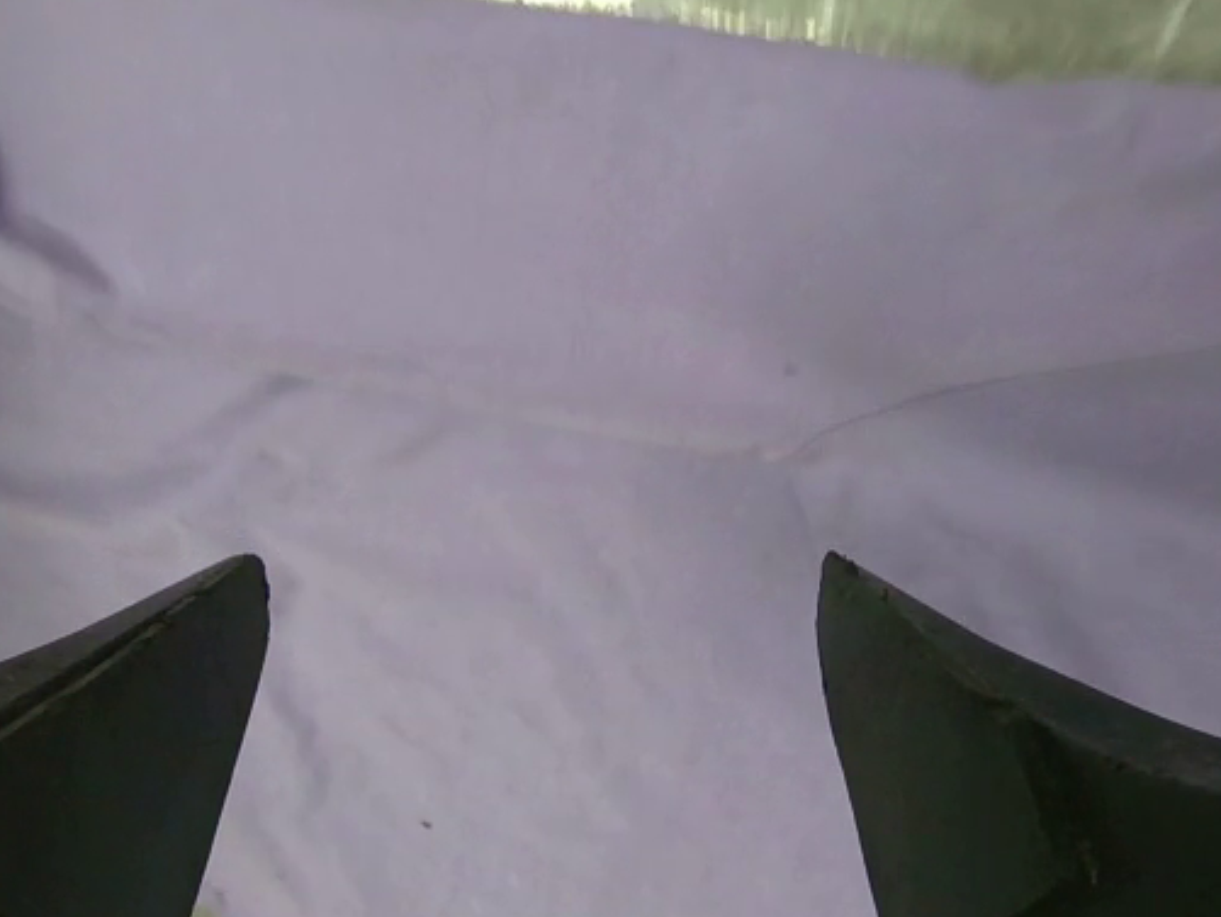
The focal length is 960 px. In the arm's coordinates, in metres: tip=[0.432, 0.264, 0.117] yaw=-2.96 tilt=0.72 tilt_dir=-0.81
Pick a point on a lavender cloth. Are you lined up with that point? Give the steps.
Lavender cloth: at (538, 329)
Spot straight below the gripper: (729, 430)
Error right in the image ~ -0.052 m
Error up in the image ~ 0.021 m
Image right, in the arm's axes = (cos(yaw), sin(yaw)) = (cos(-2.96), sin(-2.96)) = (-0.984, -0.181)
Image up, in the arm's axes = (-sin(yaw), cos(yaw)) = (0.181, -0.984)
Move = error right * image right + error up * image up = -0.052 * (-0.984, -0.181) + 0.021 * (0.181, -0.984) = (0.055, -0.011) m
Target = tip + move = (0.432, 0.264) + (0.055, -0.011) = (0.487, 0.253) m
Distance to move = sqrt(0.055**2 + (-0.011)**2) = 0.056 m
Lined up (within 0.02 m)? 0.056 >= 0.02, so no
